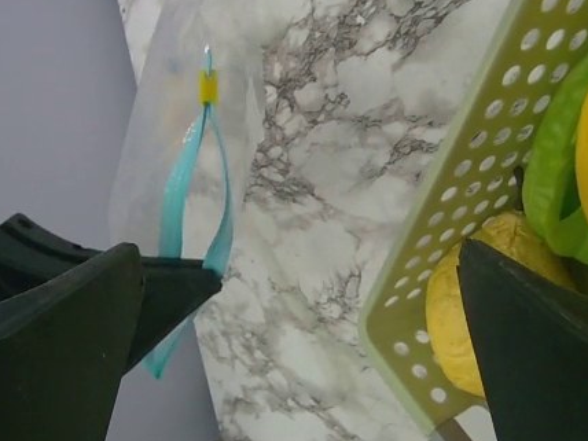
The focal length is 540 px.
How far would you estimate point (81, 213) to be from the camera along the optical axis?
2.442 feet

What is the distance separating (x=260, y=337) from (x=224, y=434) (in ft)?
0.775

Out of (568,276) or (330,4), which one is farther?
(330,4)

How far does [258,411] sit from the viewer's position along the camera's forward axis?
0.634m

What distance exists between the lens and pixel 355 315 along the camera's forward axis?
0.434m

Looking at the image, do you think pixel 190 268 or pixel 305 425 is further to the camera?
pixel 305 425

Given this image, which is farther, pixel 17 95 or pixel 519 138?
pixel 17 95

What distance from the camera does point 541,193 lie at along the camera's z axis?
0.727ft

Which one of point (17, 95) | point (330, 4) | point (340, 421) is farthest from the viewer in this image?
point (17, 95)

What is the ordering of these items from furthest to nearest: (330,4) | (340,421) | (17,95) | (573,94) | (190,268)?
(17,95) > (340,421) > (330,4) > (190,268) > (573,94)

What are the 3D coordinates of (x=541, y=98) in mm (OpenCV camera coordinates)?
(103, -51, 215)

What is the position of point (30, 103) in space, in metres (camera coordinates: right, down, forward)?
(-0.352, -0.157, 0.726)

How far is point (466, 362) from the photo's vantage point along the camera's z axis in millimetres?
242

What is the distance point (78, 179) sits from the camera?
748 mm

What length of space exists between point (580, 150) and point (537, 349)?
11.5 centimetres

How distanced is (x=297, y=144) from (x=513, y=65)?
0.882 ft

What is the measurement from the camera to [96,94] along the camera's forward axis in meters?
0.769

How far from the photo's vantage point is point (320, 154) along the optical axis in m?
0.425

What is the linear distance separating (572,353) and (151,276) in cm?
24.5

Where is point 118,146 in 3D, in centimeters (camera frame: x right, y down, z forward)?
(-25.0, -10.7, 77.7)

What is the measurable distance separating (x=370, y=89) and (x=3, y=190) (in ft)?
1.786

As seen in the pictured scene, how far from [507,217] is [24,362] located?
20.9cm

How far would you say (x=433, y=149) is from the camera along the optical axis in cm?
32.6
